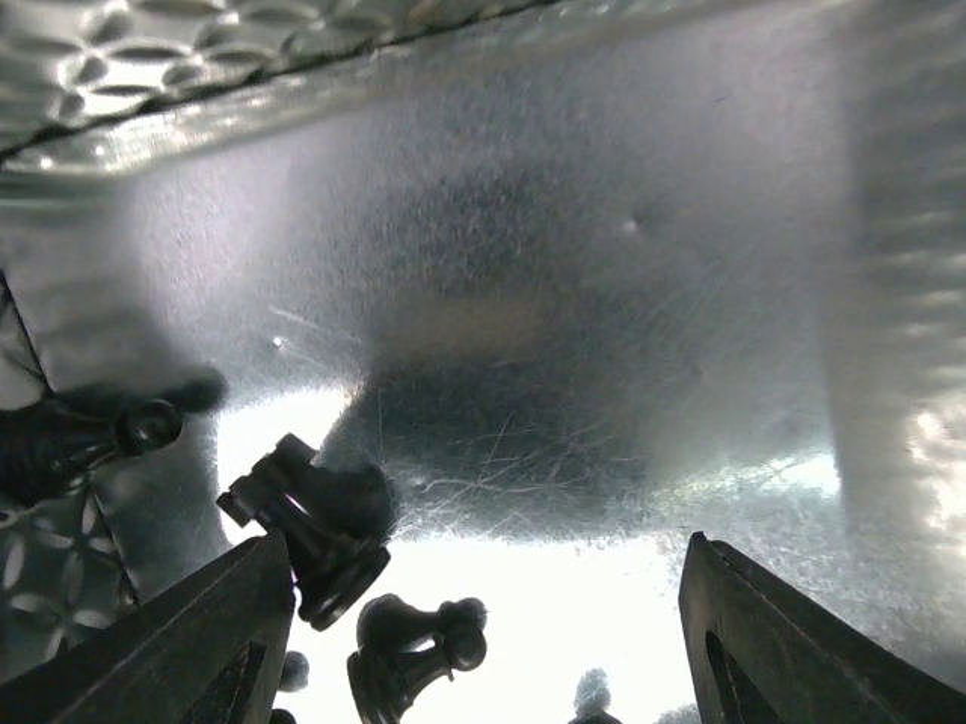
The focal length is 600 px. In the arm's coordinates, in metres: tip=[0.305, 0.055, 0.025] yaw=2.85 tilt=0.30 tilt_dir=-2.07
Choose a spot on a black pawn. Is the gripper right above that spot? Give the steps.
Black pawn: pixel (387, 682)
Where the gripper would land: (484, 527)
Offset right in the picture: about -0.017 m
Offset up in the picture: about -0.022 m
Picture right, in the arm's axes = (cos(yaw), sin(yaw)) = (cos(2.85), sin(2.85)) = (-0.958, 0.287)
Picture up, in the arm's axes = (-sin(yaw), cos(yaw)) = (-0.287, -0.958)
Move = offset right * picture right + offset up * picture up = -0.017 * (-0.958, 0.287) + (-0.022) * (-0.287, -0.958) = (0.023, 0.016) m
Target = tip + move = (0.305, 0.055) + (0.023, 0.016) = (0.328, 0.071) m
Length of the move = sqrt(0.023^2 + 0.016^2) = 0.028 m
Lined up (within 0.02 m)? 0.028 >= 0.02, so no
